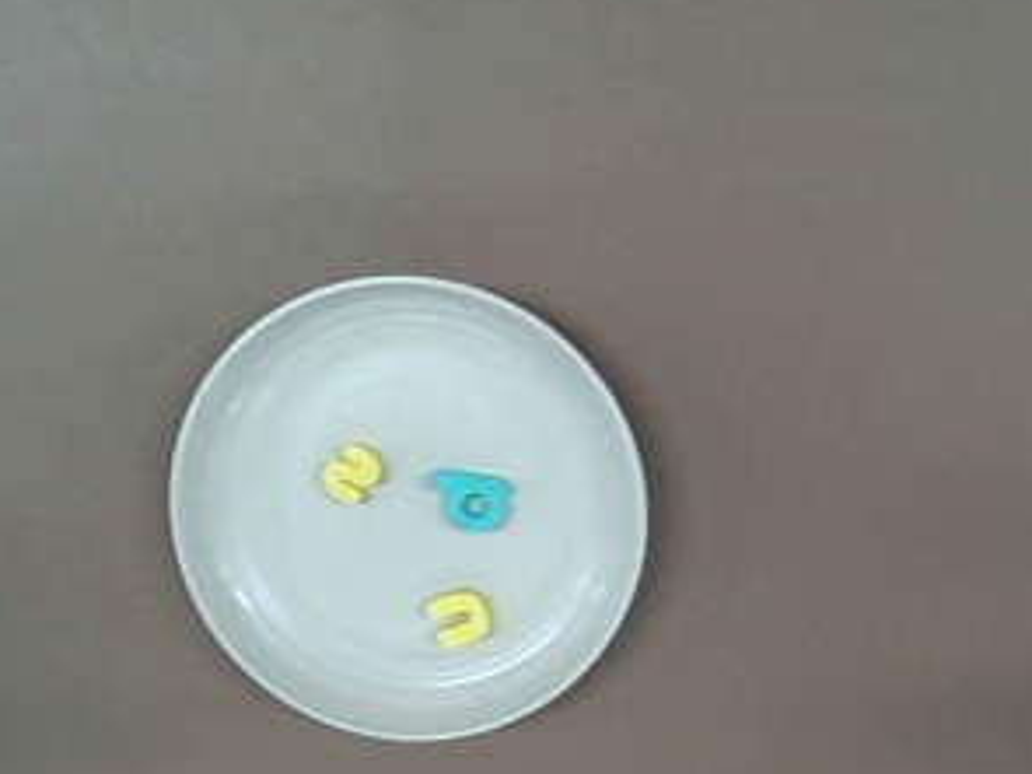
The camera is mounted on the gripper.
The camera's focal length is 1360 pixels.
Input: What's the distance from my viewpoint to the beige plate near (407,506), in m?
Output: 0.582 m
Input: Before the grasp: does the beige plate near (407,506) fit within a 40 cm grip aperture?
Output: Yep
